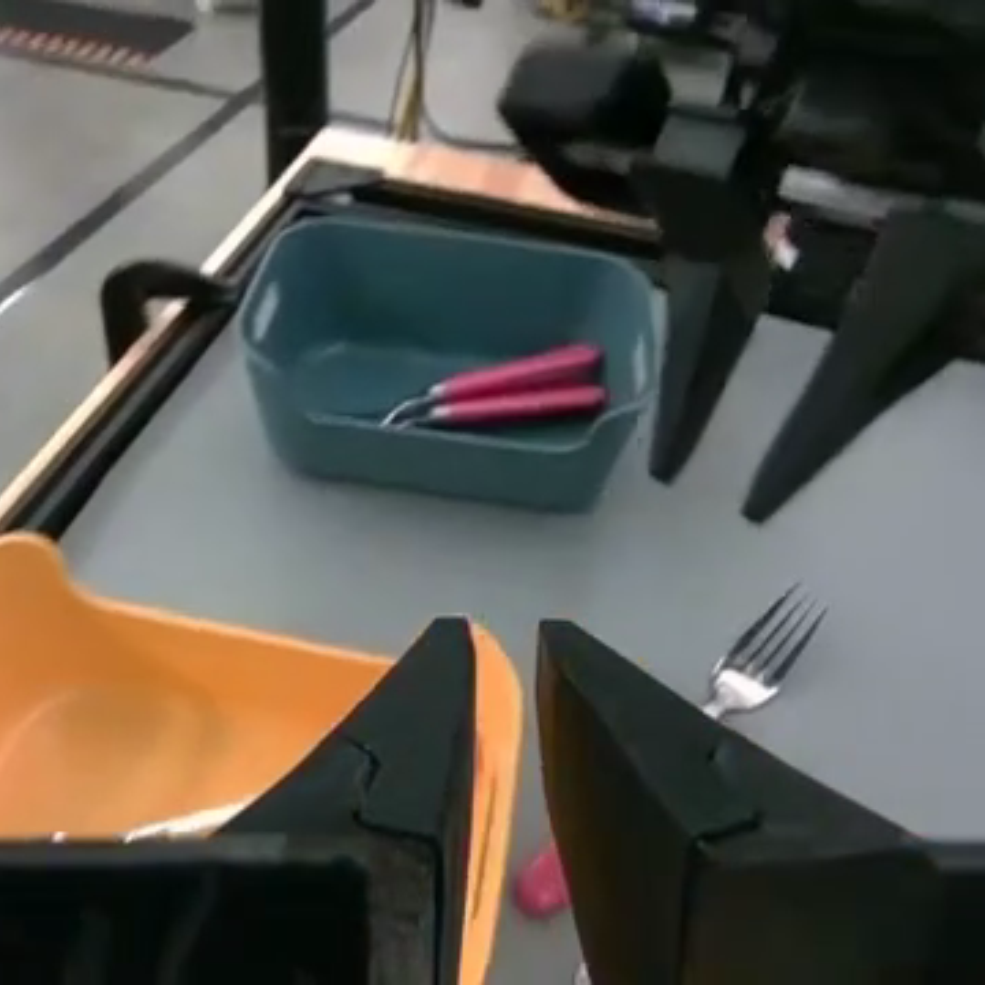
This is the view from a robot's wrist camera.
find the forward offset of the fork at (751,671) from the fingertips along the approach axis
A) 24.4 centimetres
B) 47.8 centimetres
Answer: A) 24.4 centimetres
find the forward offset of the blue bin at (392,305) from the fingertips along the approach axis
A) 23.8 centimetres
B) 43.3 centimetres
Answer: B) 43.3 centimetres
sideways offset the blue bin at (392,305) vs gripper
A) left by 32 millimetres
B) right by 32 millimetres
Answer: A) left by 32 millimetres
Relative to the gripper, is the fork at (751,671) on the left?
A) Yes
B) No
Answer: B) No
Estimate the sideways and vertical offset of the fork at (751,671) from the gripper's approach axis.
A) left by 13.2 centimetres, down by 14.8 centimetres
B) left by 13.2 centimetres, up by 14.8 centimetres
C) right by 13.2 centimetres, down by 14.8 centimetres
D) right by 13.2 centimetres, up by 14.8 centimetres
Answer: C) right by 13.2 centimetres, down by 14.8 centimetres
